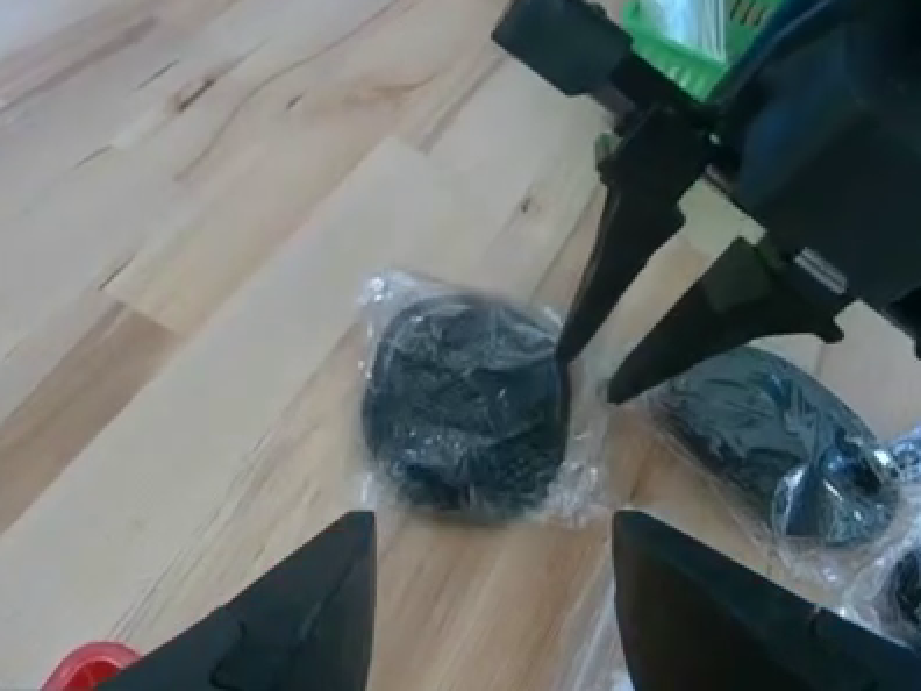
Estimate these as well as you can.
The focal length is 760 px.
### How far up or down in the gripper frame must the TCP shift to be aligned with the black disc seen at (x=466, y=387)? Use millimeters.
27 down

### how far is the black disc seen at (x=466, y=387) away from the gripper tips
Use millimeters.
162

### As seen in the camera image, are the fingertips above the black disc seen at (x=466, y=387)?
no

